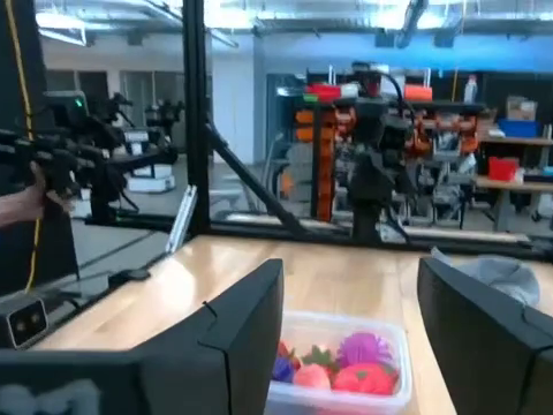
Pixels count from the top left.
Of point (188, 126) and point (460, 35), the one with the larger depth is point (460, 35).
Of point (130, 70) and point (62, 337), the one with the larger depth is point (130, 70).
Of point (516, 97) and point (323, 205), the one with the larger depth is point (516, 97).
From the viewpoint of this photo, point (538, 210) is 4.28m away.
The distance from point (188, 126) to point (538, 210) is 4.89m.
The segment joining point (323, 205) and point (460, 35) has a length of 3.13m.
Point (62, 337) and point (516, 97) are 4.70m apart.
